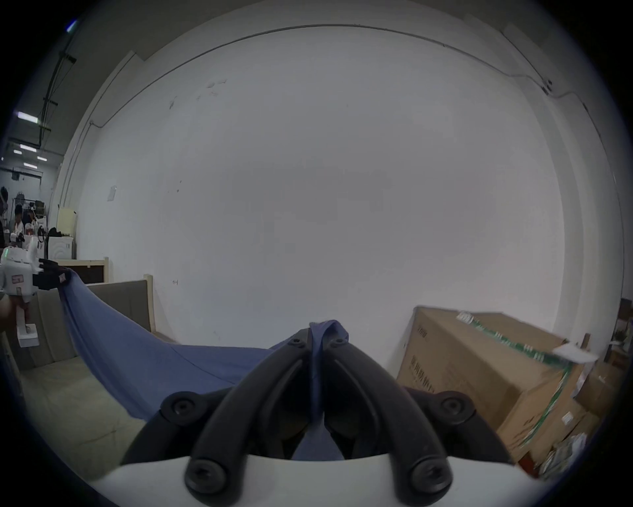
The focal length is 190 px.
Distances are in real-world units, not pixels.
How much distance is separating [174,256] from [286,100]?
3.649 feet

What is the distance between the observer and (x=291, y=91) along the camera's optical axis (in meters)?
0.822

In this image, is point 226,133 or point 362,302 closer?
point 362,302

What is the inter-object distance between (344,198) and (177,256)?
3.204ft

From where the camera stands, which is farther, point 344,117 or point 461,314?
point 344,117

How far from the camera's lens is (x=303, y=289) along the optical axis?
78.2cm

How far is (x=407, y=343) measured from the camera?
70.2 cm

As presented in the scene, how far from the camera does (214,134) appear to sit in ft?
2.932

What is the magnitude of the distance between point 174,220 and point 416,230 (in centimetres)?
130.2

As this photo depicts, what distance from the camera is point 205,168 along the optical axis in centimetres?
89.1

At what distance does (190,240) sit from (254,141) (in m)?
0.639

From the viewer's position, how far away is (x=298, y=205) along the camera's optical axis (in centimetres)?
79.2

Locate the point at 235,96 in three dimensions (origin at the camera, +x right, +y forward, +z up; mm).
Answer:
(-548, 893, 1061)

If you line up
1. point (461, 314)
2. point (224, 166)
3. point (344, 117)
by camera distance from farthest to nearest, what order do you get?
point (224, 166)
point (344, 117)
point (461, 314)

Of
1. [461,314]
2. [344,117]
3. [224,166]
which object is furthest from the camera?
[224,166]

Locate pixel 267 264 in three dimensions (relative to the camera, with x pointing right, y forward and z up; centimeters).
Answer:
(-21.5, 81.1, -4.8)

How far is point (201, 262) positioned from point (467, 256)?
1300mm

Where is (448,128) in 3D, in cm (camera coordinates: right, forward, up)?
(68.2, 66.5, 64.7)

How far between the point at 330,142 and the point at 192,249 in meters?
0.904

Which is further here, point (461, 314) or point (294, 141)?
point (294, 141)

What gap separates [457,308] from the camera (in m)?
0.663

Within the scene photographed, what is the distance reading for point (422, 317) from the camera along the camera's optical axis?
664 millimetres

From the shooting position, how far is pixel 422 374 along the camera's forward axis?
52.5 centimetres
